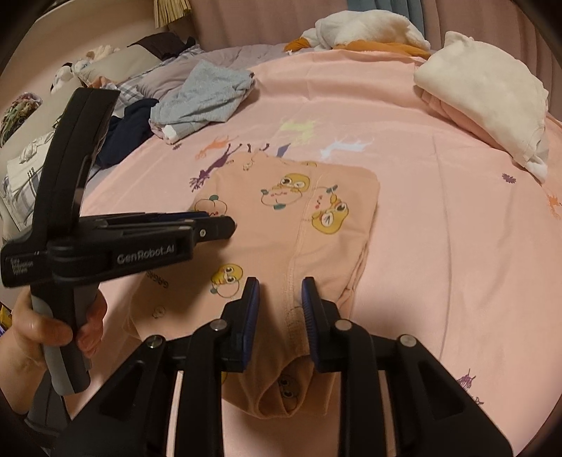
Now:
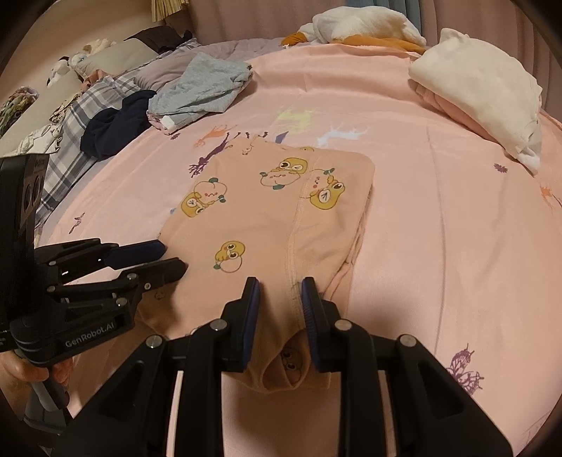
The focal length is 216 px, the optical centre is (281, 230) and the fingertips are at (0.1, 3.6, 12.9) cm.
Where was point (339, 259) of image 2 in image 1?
[340, 286]
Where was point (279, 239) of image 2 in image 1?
[279, 263]
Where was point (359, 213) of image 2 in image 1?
[362, 238]
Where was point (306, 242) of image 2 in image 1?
[306, 268]
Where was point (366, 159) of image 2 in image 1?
[371, 175]
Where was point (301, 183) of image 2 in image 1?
[303, 202]
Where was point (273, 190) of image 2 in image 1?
[274, 210]
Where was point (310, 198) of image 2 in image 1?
[312, 221]
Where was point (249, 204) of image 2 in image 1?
[249, 225]
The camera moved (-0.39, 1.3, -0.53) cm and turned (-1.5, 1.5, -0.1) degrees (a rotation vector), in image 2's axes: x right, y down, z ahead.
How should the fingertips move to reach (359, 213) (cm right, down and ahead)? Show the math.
Match in image 1: (362, 238)
Lens distortion: too large to triangulate
Depth ≈ 14.6 cm
Right of the camera ≈ 5.5 cm
Down from the camera ≈ -1.2 cm
From the fingertips = (right, down, depth) - fingertips = (5.5, -1.2, 14.6) - (0.1, 3.6, 12.9) = (5.4, -4.8, 1.7) cm
If I closed now, would that point be between the fingertips? no
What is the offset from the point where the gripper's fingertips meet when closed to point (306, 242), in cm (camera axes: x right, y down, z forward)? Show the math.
Match in image 1: (306, 268)
Lens distortion: too large to triangulate
Depth ≈ 13.8 cm
Right of the camera = (x - centre x) * depth / focal length = (306 - 281) * 13.8 / 216 = 1.6 cm
Down from the camera = (y - centre y) * depth / focal length = (242 - 230) * 13.8 / 216 = 0.8 cm
From the fingertips = (right, down, depth) - fingertips = (1.6, 0.8, 13.8) - (0.1, 3.6, 12.9) = (1.5, -2.8, 0.9) cm
If I closed now, would that point be between the fingertips? no
